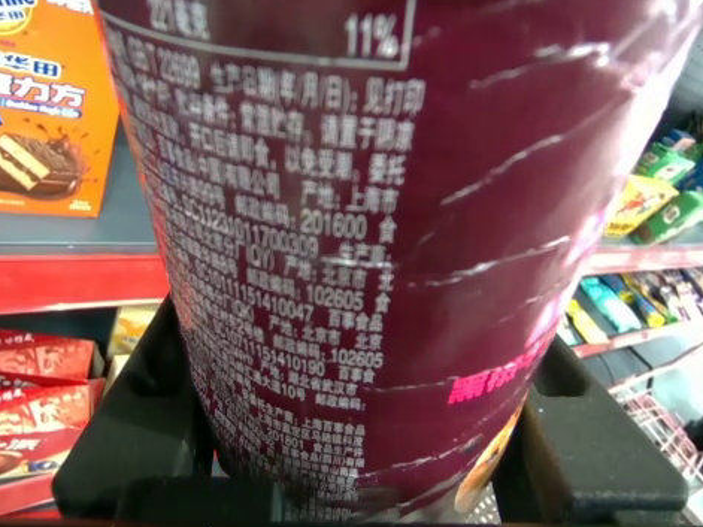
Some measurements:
[request] depth of the surface at (681,442)
Report lengths in inches.
[reply] 66.5
[request] Work out how far the surface at (38,24) is from the surface at (327,432). Report lengths in inches.
[reply] 10.8
[request] Given the surface at (38,24) and the surface at (203,351), return the one closer to the camera.
[reply] surface at (203,351)
